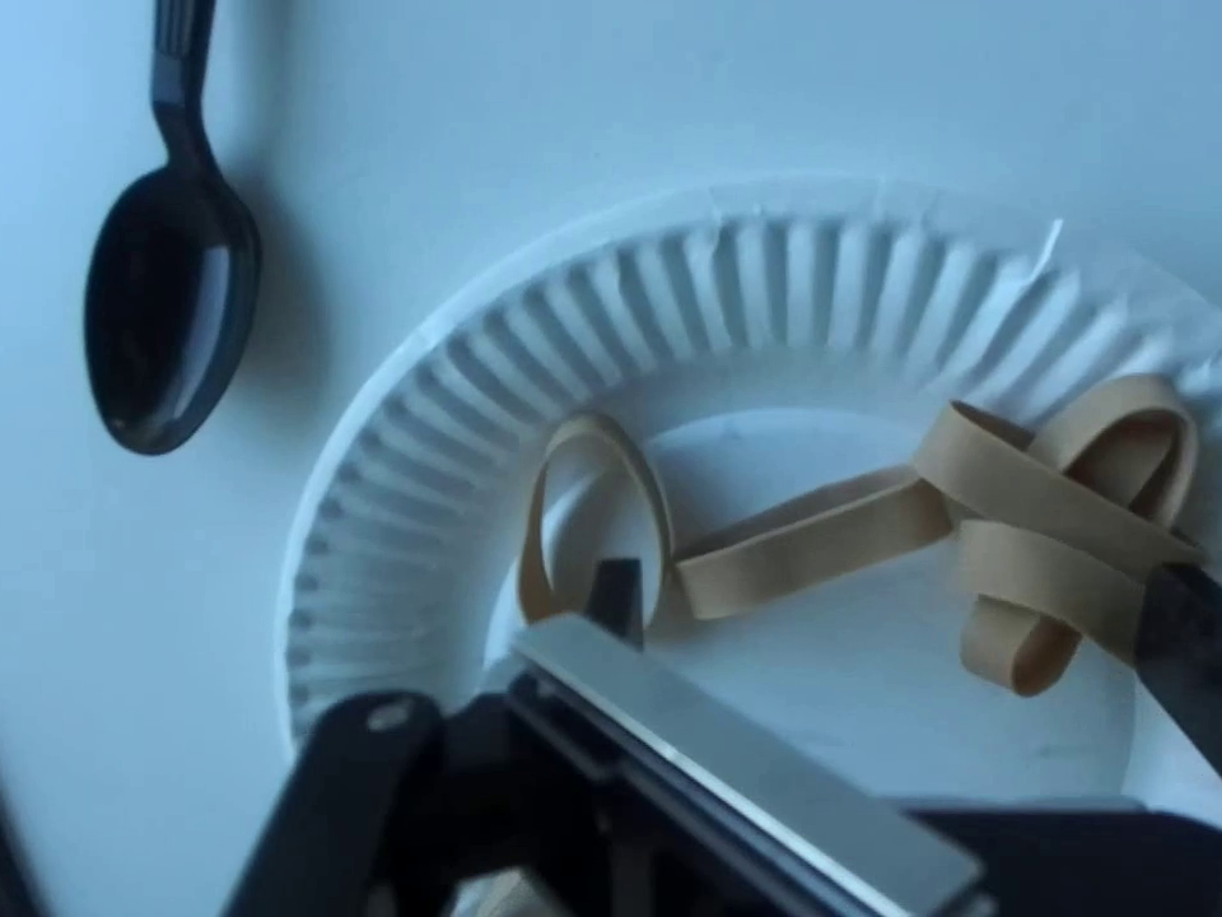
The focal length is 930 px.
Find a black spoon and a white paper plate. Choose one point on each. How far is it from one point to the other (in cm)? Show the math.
Black spoon: pixel (159, 311), depth ≈ 18.6 cm
White paper plate: pixel (791, 273), depth ≈ 16.7 cm
Offset across the image ≈ 12.4 cm
Depth offset = 18.6 − 16.7 = 1.9 cm
Total distance = √(offset across the image² + depth offset²) = √(12.4² + 1.9²) = 12.5 cm
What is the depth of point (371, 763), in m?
0.093
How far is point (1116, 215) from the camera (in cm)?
16.5
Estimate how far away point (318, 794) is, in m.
0.088
